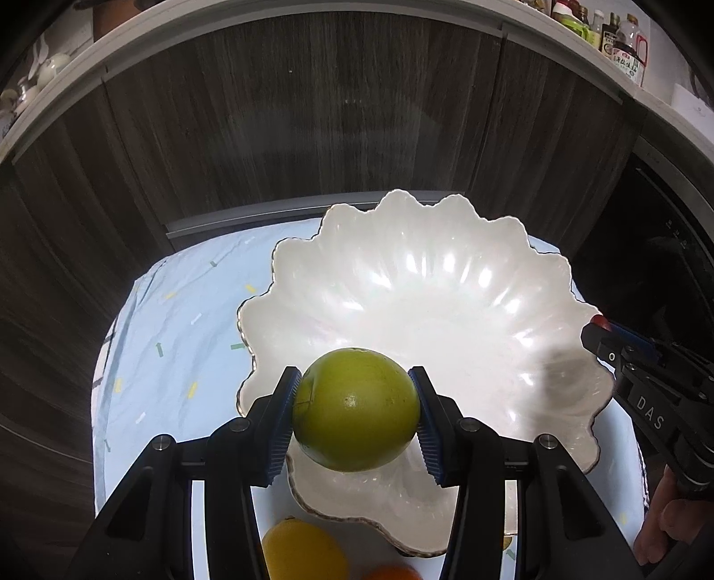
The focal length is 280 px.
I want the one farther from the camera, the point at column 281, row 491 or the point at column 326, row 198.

the point at column 326, row 198

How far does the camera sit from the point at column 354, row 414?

roughly 0.079m

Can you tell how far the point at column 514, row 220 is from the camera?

roughly 0.227m

